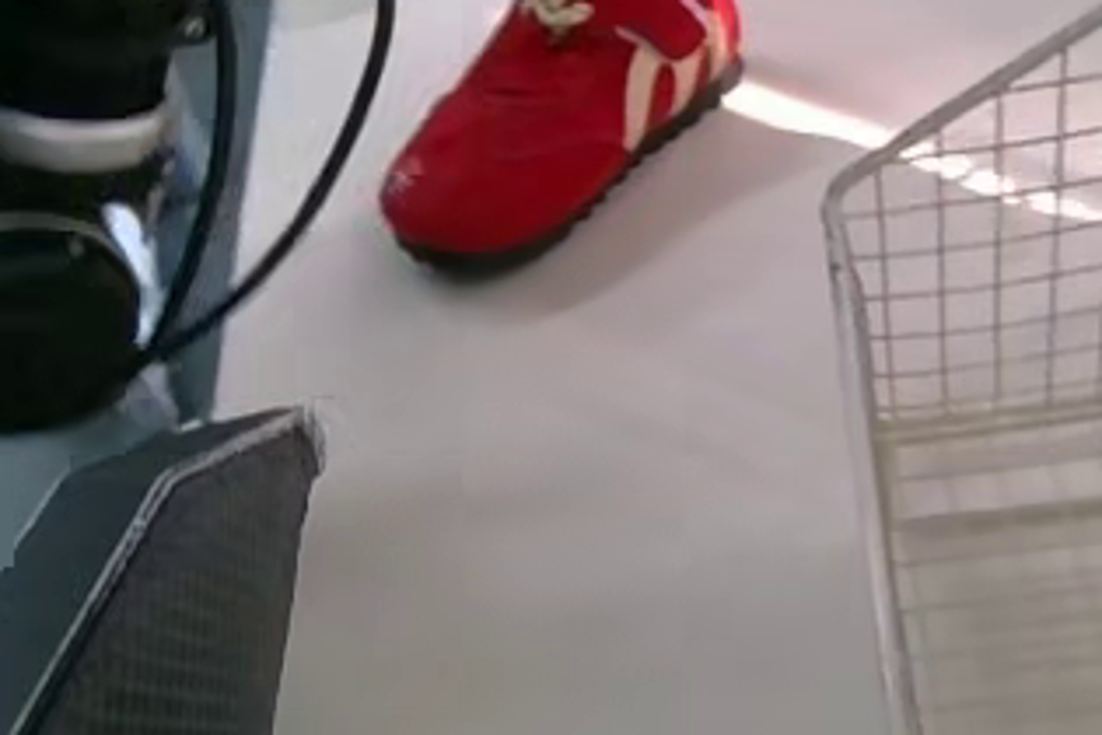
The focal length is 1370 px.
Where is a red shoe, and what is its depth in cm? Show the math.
Position in the image: (610, 50)
Edge pixels: (502, 28), (628, 174)
Span in pixels = sqrt((628 - 502)^2 + (174 - 28)^2) = 193 px
Physical span ≈ 7.2 cm
Depth = focal length * physical span / span in pixels = 1370 * 7.2 / 193 = 51.1 cm
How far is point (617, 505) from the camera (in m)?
0.385
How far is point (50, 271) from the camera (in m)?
0.337
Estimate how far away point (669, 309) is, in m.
0.444
